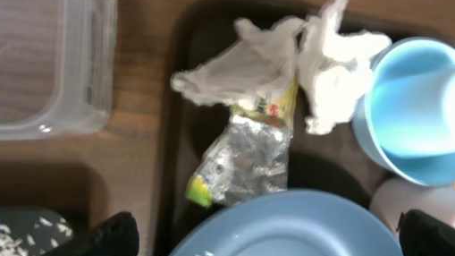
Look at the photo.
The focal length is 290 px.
Input: How do I get the small light-blue bowl at [417, 55] to the location of the white tissue at [334, 72]? Answer in camera directions: left/right, up/down, forward/back. Round it.
Output: Left by 3 in, down by 1 in, back by 1 in.
Input: is the dark brown serving tray at [331, 166] close enough for the fingertips if they can only reach 4.9 in?
Output: No.
